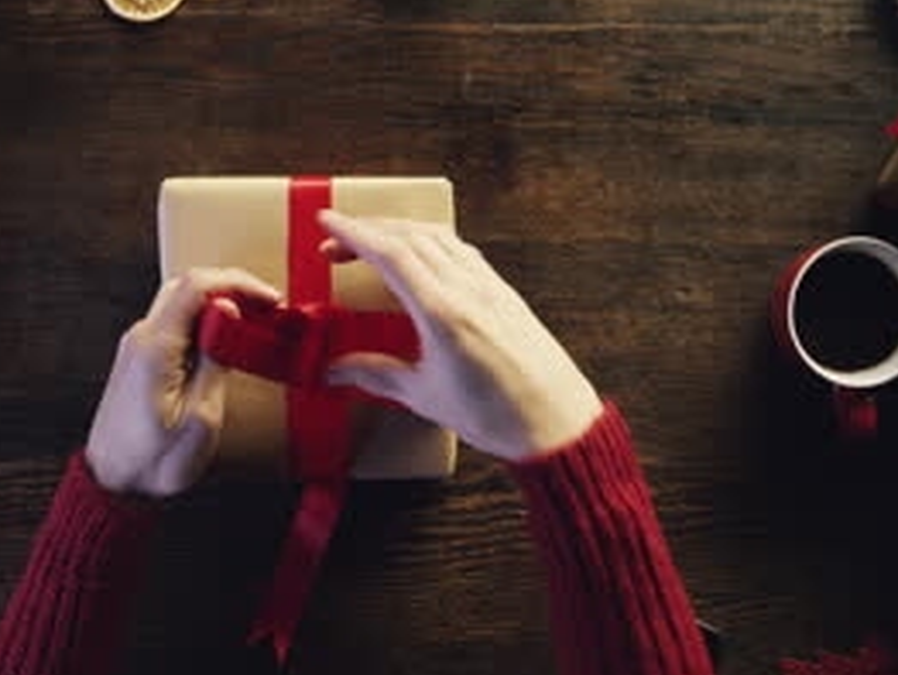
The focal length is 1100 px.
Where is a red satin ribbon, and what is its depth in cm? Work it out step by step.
Location: (306, 395)
Edge pixels: (282, 663), (310, 179)
Size in pixels = sqrt((310 - 282)^2 + (663 - 179)^2) = 485 px
Physical size ≈ 25.8 cm
Distance = focal length * physical size / size in pixels = 1100 * 25.8 / 485 = 58.5 cm
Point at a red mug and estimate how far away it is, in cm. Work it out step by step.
Location: (868, 375)
Edge pixels: (851, 238), (858, 436)
Size in pixels = sqrt((858 - 851)^2 + (436 - 238)^2) = 198 px
Physical size ≈ 11.6 cm
Distance = focal length * physical size / size in pixels = 1100 * 11.6 / 198 = 64.4 cm
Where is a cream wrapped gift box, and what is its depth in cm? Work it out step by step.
Location: (354, 286)
Edge pixels: (245, 179), (371, 477)
Size in pixels = sqrt((371 - 245)^2 + (477 - 179)^2) = 324 px
Physical size ≈ 17.6 cm
Distance = focal length * physical size / size in pixels = 1100 * 17.6 / 324 = 59.8 cm
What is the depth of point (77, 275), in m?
0.68
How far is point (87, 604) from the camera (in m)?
0.53
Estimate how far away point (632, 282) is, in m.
0.68
